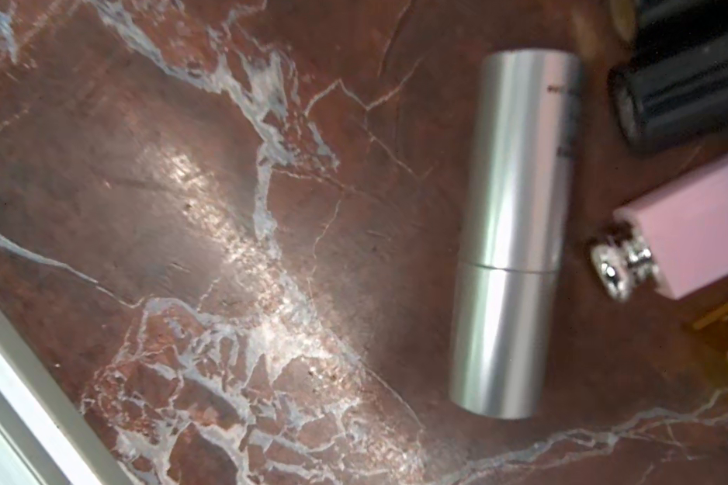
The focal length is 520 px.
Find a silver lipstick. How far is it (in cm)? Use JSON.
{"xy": [514, 235], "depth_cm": 11.4}
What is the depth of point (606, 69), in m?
0.124
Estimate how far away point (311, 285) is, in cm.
14.6
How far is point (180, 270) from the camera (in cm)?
15.2
